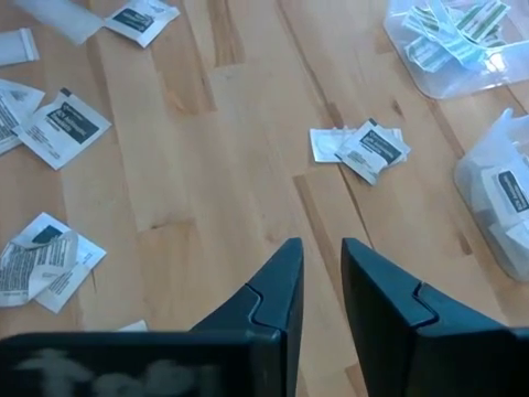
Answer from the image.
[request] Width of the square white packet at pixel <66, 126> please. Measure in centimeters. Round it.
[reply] 5 centimeters.
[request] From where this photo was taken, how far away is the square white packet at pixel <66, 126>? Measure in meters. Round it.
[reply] 0.29 meters.
